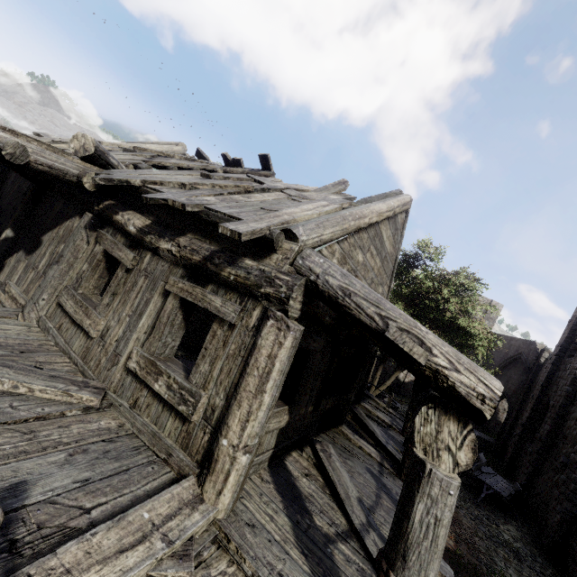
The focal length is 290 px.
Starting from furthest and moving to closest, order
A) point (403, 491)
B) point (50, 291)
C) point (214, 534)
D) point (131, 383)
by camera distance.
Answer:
1. point (50, 291)
2. point (131, 383)
3. point (214, 534)
4. point (403, 491)

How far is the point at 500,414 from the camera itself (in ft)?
101

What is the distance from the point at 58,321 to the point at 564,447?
20.3 metres

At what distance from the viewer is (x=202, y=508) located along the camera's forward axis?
9.69 ft

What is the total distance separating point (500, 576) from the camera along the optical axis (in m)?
8.20

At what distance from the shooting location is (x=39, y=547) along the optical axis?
7.09 feet

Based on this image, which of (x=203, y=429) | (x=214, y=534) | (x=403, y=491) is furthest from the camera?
(x=203, y=429)

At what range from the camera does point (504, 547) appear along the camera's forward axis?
982 cm

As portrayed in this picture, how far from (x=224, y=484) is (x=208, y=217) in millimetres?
3231

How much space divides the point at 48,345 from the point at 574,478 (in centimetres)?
1716

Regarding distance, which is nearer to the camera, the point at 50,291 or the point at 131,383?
the point at 131,383

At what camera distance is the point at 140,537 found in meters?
2.46

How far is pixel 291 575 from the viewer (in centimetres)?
288

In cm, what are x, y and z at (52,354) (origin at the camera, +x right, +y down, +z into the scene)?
(-375, 106, 459)

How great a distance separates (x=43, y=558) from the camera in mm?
2059

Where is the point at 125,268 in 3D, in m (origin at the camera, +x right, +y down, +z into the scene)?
(-2.71, -0.34, 4.80)

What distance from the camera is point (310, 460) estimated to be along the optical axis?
524 cm

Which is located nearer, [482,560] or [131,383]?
[131,383]

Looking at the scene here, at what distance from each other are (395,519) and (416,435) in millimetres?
733

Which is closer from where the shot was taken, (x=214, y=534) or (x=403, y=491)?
(x=403, y=491)

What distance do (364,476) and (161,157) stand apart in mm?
10043

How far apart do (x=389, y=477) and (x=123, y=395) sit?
18.5ft

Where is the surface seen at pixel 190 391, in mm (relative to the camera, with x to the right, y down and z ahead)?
(-1195, 1261, 3523)
